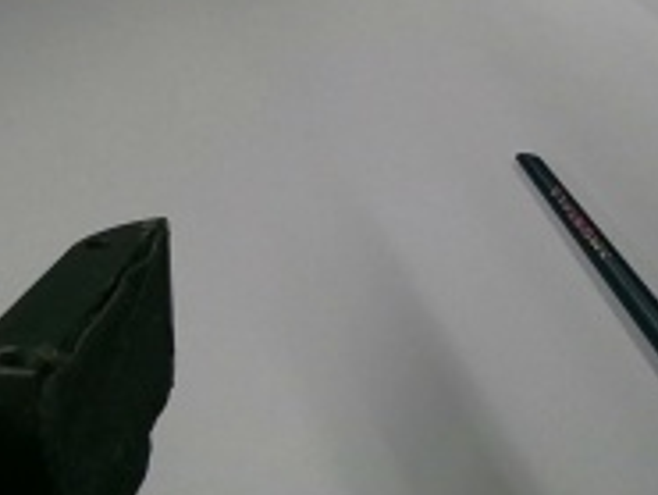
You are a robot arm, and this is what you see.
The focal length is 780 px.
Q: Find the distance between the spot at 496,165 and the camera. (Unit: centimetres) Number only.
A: 20.2
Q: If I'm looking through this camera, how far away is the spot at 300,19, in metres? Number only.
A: 0.249
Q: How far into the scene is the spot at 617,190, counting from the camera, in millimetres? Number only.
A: 189
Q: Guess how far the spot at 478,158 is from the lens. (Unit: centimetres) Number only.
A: 20.4
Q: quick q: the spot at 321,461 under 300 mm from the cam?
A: yes
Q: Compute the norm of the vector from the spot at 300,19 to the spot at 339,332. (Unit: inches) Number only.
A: 4.5
